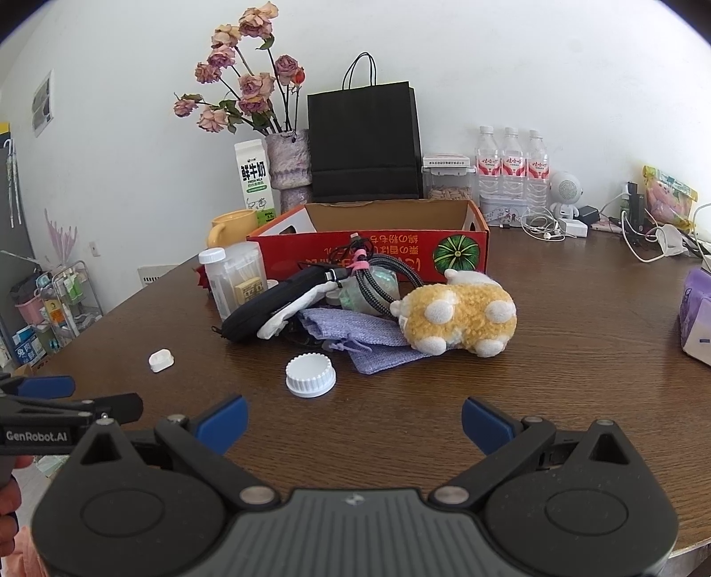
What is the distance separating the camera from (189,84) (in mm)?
777

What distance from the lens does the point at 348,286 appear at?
341 mm

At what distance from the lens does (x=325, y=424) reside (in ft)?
0.756

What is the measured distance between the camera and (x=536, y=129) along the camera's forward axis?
0.616 metres

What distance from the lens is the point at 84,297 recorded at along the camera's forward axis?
147.2cm

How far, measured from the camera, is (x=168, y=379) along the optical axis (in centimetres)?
28.8

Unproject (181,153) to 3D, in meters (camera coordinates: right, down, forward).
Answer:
(-0.603, -0.575, 0.917)

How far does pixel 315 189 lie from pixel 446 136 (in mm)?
351

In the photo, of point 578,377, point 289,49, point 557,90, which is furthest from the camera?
point 289,49

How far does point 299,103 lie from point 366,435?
33.72 inches

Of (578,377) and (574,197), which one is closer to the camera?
(578,377)

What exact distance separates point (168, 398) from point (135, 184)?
1224 mm

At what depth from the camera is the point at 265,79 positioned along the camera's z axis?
0.565 m

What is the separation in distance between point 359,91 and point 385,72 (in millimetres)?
125

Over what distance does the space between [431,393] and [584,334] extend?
0.621 feet

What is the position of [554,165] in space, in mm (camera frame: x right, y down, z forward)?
(489, -384, 644)

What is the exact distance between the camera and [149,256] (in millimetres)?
1193

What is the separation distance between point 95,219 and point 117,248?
234 millimetres

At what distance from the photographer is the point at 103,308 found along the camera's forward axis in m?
1.513

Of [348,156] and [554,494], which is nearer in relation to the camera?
[554,494]

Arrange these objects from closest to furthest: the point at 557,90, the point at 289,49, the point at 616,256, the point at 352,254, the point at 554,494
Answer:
the point at 554,494
the point at 352,254
the point at 616,256
the point at 557,90
the point at 289,49

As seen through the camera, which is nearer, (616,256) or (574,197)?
(616,256)

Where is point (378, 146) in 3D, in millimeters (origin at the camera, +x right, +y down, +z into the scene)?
(50, -388, 664)
